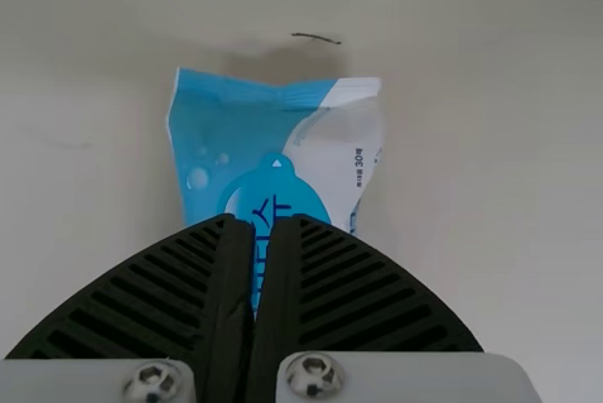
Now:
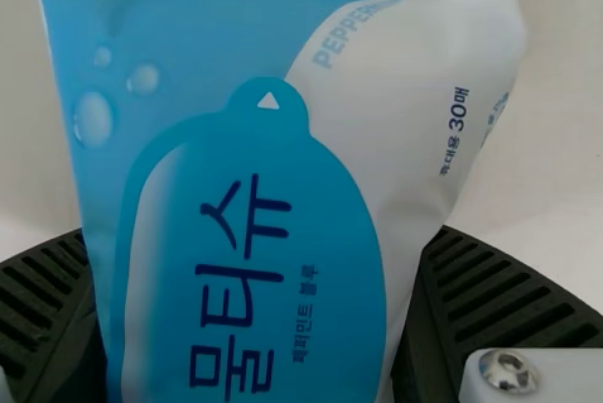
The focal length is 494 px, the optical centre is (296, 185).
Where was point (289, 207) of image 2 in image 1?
[290, 207]
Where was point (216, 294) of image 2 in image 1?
[262, 249]
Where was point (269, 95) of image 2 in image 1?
[276, 160]
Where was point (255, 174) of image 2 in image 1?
[274, 194]
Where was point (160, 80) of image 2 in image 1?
[230, 158]
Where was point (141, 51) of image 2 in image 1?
[220, 146]
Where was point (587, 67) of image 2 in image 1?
[435, 132]
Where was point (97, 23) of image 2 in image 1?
[199, 137]
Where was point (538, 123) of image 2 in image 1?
[415, 165]
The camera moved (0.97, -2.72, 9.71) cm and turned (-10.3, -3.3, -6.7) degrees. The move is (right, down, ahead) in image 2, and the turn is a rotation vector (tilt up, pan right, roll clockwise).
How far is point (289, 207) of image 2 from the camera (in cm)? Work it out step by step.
Same point in image 1: (290, 207)
Lens distortion: small
Without the rotation = (290, 207) rotated by (10.3, 3.3, 6.7) degrees = (321, 119)
Shift in y = 119 - 207 = -88 px
Pixels from centre = 119 - 185 = -66 px
Depth = (focal length * move down - pixels from centre * move ahead) / shift = (494 * (-2.72) - (-66) * 9.71) / (-88) = (-1343.68 - (-640.86)) / (-88) = -702.82 / (-88) = 8.0 cm
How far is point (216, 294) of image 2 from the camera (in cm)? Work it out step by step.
Same point in image 1: (262, 249)
Lens distortion: small
Without the rotation = (262, 249) rotated by (10.3, 3.3, 6.7) degrees = (289, 157)
Shift in y = 157 - 294 = -137 px
Pixels from centre = 157 - 185 = -28 px
Depth = (focal length * move down - pixels from centre * move ahead) / shift = (494 * (-2.72) - (-28) * 9.71) / (-137) = (-1343.68 - (-271.88)) / (-137) = -1071.8 / (-137) = 7.8 cm
